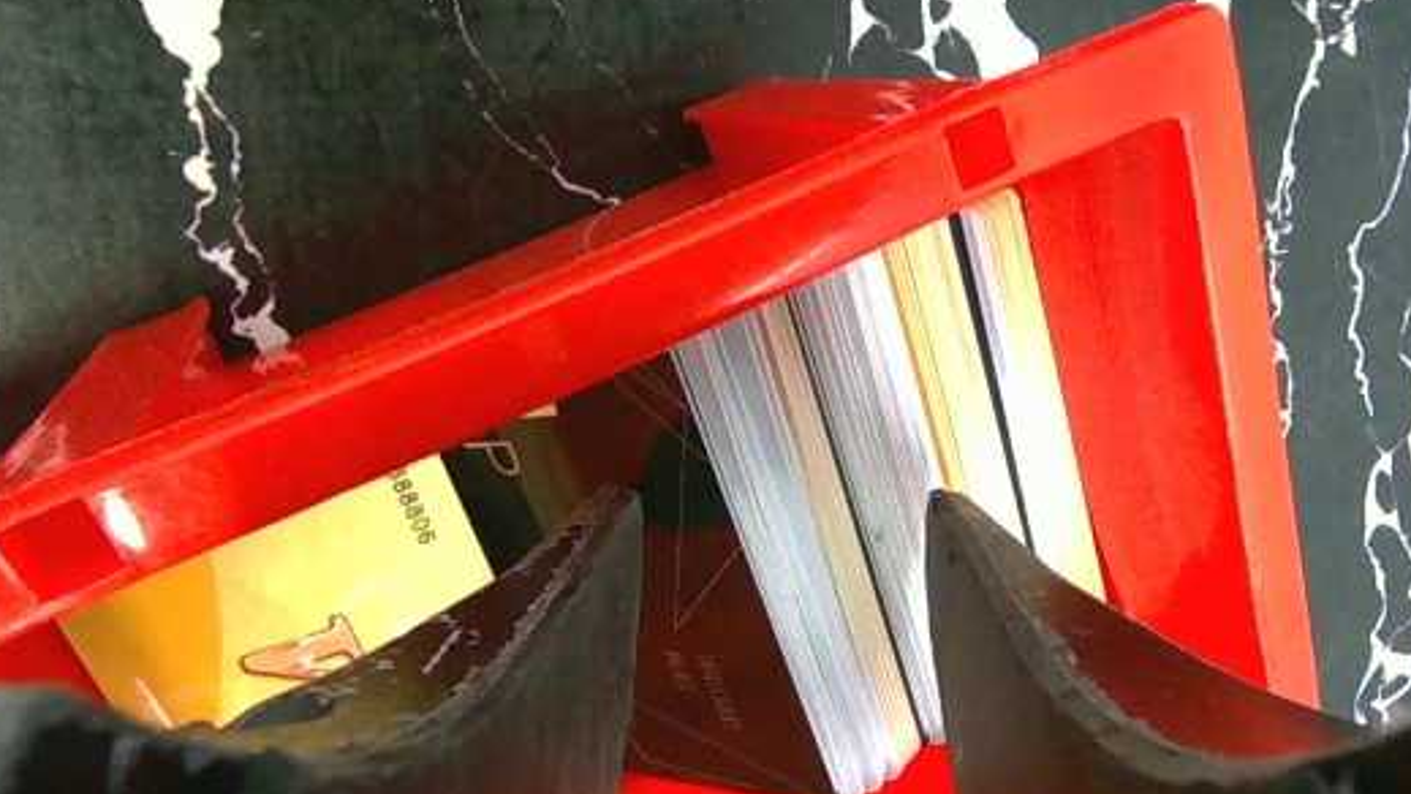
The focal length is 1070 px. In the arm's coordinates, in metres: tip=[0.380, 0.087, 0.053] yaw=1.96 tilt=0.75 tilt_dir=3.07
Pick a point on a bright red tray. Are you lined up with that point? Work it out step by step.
Bright red tray: pixel (1143, 237)
Spot straight below the gripper: (786, 522)
Offset right in the image ≈ 0.036 m
Offset up in the image ≈ 0.040 m
Image right, in the arm's axes = (cos(yaw), sin(yaw)) = (cos(1.96), sin(1.96)) = (-0.379, 0.925)
Image up, in the arm's axes = (-sin(yaw), cos(yaw)) = (-0.925, -0.379)
Move = offset right · image right + offset up · image up = 0.036 · (-0.379, 0.925) + 0.040 · (-0.925, -0.379) = (-0.051, 0.018) m
New position = tip + move = (0.380, 0.087) + (-0.051, 0.018) = (0.329, 0.105) m
Length of the move = √((-0.051)² + 0.018²) = 0.054 m
Lined up (within 0.02 m)? 0.054 ≥ 0.02, so no
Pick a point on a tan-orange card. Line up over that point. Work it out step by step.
Tan-orange card: pixel (297, 591)
Spot straight below the gripper: (786, 522)
Offset right in the image ≈ -0.065 m
Offset up in the image ≈ -0.010 m
Image right, in the arm's axes = (cos(yaw), sin(yaw)) = (cos(1.96), sin(1.96)) = (-0.379, 0.925)
Image up, in the arm's axes = (-sin(yaw), cos(yaw)) = (-0.925, -0.379)
Move = offset right · image right + offset up · image up = -0.065 · (-0.379, 0.925) + (-0.010) · (-0.925, -0.379) = (0.034, -0.056) m
New position = tip + move = (0.380, 0.087) + (0.034, -0.056) = (0.414, 0.031) m
Length of the move = √(0.034² + (-0.056)²) = 0.066 m
Already lined up (within 0.02 m)? 0.066 ≥ 0.02, so no
